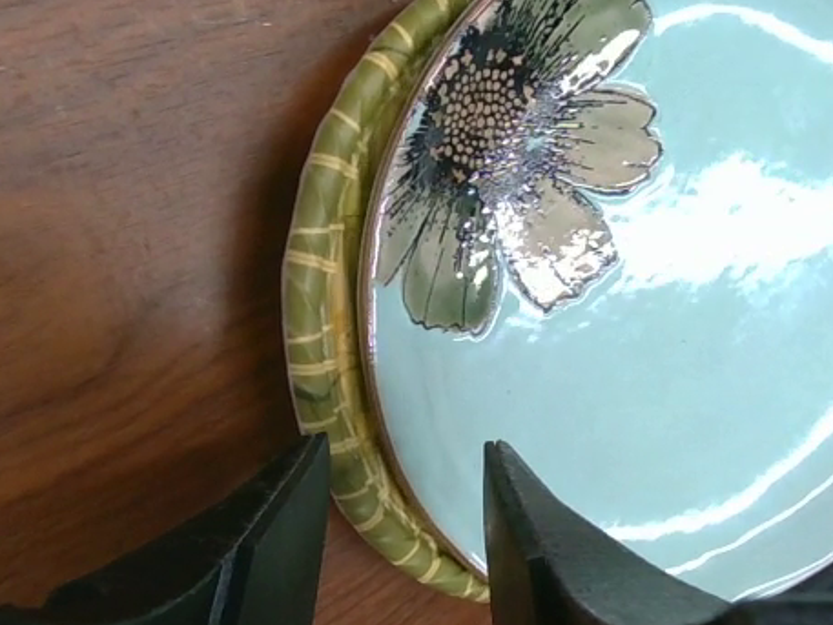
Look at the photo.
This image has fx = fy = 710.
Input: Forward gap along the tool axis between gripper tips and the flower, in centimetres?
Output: 7.0 cm
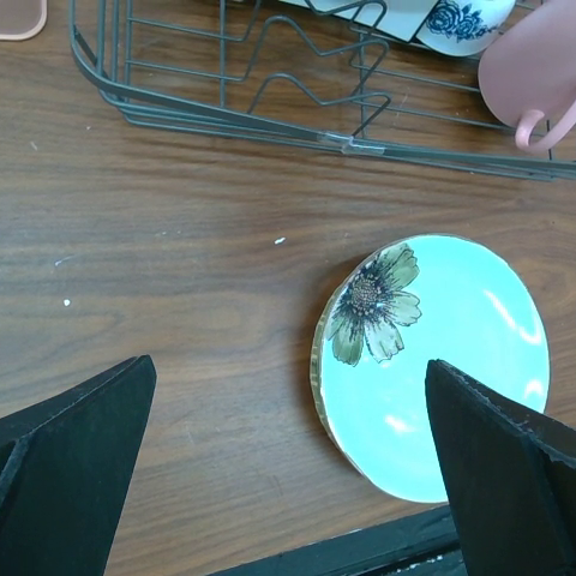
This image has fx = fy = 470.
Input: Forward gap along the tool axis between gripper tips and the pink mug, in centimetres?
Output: 26.7 cm
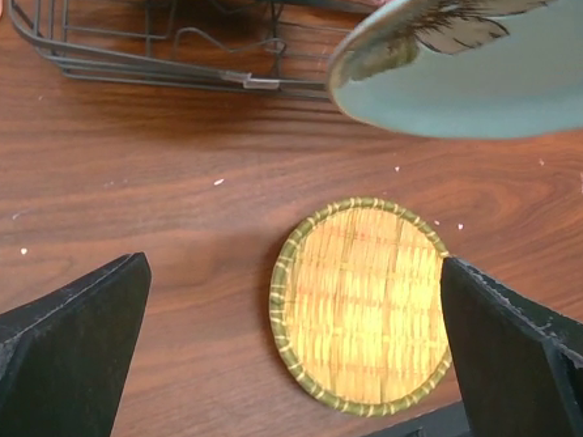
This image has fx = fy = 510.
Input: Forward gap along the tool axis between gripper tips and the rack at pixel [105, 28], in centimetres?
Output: 29.7 cm
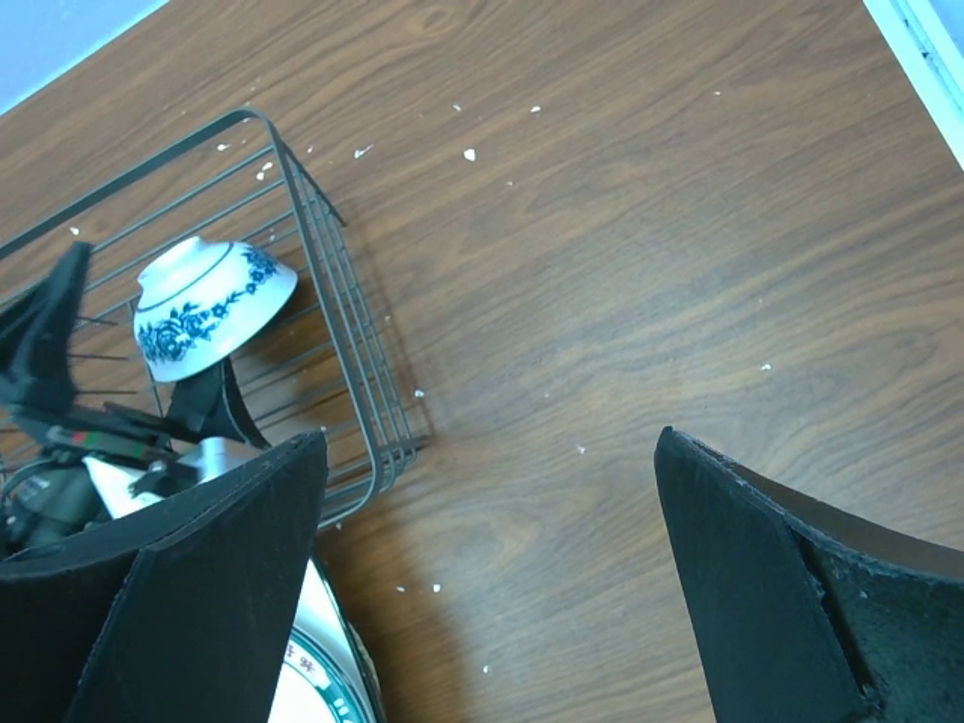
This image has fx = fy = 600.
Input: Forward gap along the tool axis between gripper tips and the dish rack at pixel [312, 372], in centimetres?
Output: 20.8 cm
